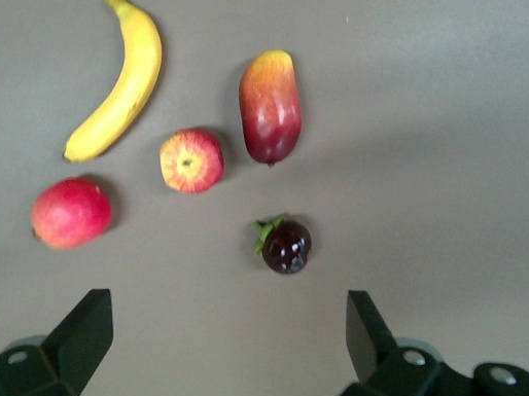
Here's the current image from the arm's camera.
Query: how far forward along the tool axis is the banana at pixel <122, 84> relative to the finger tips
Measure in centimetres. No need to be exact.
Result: 27 centimetres.
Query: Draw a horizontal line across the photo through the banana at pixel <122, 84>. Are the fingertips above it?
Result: No.
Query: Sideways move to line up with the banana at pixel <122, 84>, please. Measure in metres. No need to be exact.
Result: Left by 0.13 metres.
